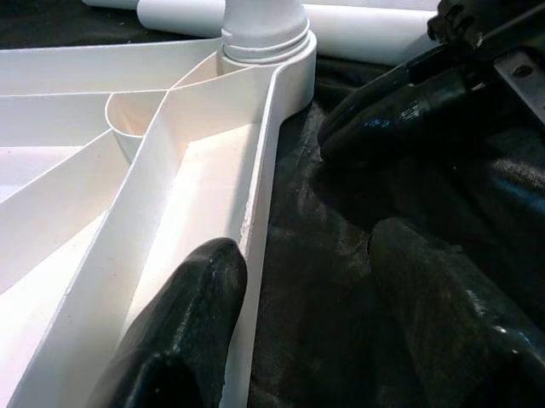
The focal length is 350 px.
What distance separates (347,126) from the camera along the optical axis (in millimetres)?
160

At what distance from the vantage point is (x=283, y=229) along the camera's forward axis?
6.15 inches

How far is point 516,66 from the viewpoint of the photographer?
12.0 centimetres

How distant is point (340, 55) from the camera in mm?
244

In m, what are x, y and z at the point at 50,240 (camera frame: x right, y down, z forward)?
(-0.107, 0.017, 0.159)

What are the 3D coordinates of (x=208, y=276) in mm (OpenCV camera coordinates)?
(-15, 16, 73)

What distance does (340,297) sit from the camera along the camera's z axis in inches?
4.97

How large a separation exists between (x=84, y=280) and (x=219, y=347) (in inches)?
2.46

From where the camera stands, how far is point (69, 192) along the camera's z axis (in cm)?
16.3

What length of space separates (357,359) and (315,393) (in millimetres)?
17

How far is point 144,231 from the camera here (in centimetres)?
15.1

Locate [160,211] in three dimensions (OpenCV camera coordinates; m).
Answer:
(-0.057, 0.004, 0.166)

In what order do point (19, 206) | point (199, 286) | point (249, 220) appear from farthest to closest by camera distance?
point (19, 206)
point (249, 220)
point (199, 286)

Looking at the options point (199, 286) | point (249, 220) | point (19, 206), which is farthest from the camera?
point (19, 206)

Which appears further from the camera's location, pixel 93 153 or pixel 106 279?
pixel 93 153

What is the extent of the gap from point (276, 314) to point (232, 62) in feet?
0.49

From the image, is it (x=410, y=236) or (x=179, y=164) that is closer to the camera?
(x=410, y=236)

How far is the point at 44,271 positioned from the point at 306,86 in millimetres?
168

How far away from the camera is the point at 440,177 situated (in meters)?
0.17

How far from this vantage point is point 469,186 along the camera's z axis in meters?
0.16

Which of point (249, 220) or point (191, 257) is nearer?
point (191, 257)

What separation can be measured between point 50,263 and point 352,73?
210 millimetres
